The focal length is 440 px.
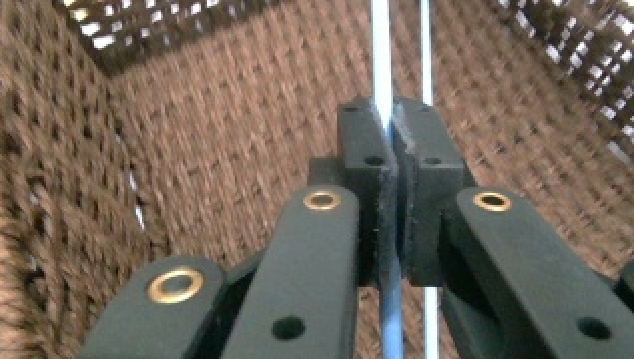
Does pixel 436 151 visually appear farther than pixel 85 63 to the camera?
No

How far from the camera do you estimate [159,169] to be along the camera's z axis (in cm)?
24.8

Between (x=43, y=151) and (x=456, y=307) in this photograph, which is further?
(x=43, y=151)

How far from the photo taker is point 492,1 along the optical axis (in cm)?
27.4

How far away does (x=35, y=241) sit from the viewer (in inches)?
4.82

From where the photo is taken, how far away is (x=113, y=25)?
274 mm

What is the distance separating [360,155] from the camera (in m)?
0.092

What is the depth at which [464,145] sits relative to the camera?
23.4 centimetres

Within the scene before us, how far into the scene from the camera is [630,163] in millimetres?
218

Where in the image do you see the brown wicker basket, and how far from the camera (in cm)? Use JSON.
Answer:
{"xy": [219, 125], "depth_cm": 25.8}

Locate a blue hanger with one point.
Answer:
(380, 25)

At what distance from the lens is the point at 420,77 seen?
0.846 ft

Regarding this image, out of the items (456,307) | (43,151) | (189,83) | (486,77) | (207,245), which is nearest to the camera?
(456,307)

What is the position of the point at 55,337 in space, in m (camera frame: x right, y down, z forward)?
(-0.064, 0.039, 0.113)

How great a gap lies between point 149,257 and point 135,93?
11.0 centimetres

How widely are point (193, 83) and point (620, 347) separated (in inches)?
10.37

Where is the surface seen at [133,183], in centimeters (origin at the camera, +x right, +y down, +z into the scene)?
(-9.9, 0.2, 24.5)

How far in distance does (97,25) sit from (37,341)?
8.75 inches

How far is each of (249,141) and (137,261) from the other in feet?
0.287
